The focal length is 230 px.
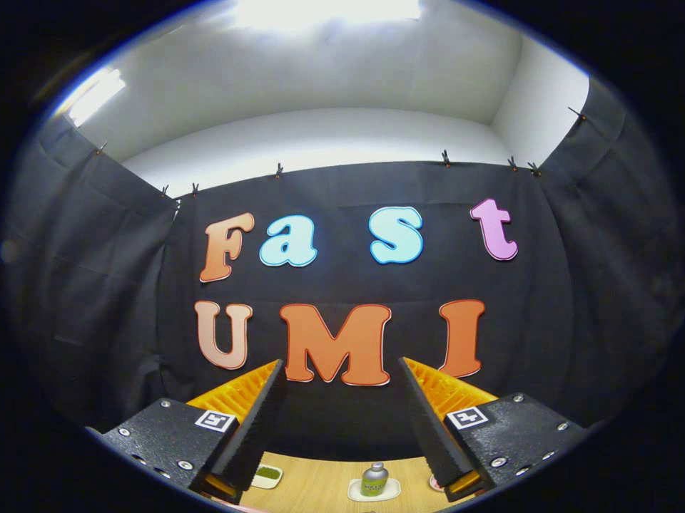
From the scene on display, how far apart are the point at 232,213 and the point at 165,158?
1.625 metres

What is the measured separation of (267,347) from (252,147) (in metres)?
1.490

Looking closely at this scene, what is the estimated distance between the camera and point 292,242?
0.827 meters

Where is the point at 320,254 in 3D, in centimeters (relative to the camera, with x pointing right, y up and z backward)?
(-7.6, 1.0, -79.0)

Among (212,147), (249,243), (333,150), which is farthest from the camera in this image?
(212,147)

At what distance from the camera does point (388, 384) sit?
599 millimetres

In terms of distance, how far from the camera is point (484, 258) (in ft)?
2.271

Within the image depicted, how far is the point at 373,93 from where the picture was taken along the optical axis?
148.5 centimetres

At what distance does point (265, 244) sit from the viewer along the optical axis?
2.784 feet

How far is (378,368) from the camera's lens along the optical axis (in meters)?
0.622

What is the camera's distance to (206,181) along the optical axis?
1280 millimetres

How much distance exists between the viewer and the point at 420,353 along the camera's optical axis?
2.035 ft

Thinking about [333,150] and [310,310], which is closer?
[310,310]

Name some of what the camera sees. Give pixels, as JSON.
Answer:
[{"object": "green label", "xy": [373, 479]}]

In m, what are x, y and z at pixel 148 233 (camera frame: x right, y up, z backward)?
(-0.997, 0.152, -0.895)

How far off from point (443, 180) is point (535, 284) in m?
0.582

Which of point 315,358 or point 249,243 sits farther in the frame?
point 249,243

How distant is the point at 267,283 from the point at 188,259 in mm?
481
